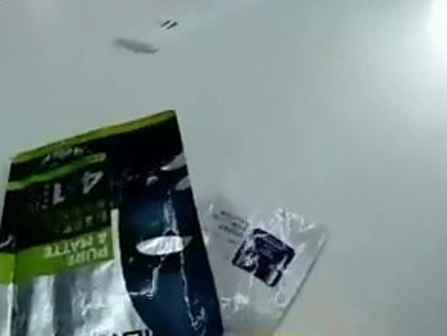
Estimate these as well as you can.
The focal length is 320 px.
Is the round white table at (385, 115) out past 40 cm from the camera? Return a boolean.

false

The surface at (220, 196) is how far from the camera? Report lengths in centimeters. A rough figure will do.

The camera is 16 cm from the surface at (220, 196).

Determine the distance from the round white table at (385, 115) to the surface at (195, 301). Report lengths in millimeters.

Roughly 164 mm.

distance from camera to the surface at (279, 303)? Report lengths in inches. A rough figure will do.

Approximately 5 in.

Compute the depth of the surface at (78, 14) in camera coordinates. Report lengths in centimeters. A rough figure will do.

I'd estimate 34 cm.

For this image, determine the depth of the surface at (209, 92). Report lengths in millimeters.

Its depth is about 214 mm.

